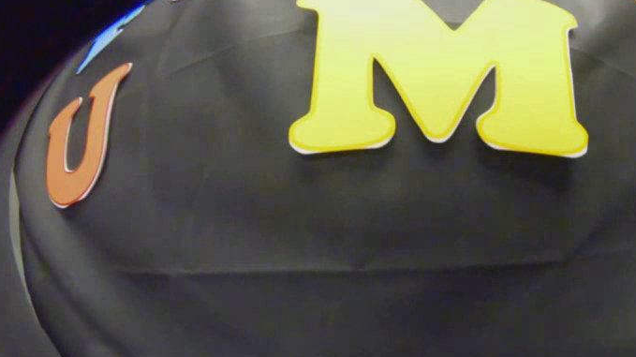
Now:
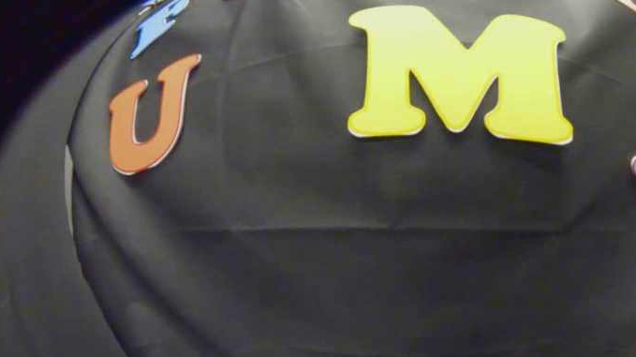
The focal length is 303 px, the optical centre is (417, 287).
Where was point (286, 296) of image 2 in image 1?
[242, 345]
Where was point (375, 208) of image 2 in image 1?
[333, 244]
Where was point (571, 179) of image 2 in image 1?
[580, 199]
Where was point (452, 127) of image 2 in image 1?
[433, 136]
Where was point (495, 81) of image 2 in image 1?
[492, 72]
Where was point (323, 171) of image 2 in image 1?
[264, 199]
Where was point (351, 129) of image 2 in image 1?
[294, 143]
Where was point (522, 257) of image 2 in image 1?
[517, 293]
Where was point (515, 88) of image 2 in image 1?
[517, 82]
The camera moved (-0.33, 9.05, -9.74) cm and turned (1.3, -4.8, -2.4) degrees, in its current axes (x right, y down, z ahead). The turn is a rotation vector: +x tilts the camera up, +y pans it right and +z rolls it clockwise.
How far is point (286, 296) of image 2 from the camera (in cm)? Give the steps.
Match in image 1: (242, 345)
Lens distortion: too large to triangulate
Estimated depth ≈ 56.2 cm
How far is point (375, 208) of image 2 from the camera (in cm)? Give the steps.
Match in image 1: (333, 244)
Lens distortion: too large to triangulate
Estimated depth ≈ 47.3 cm
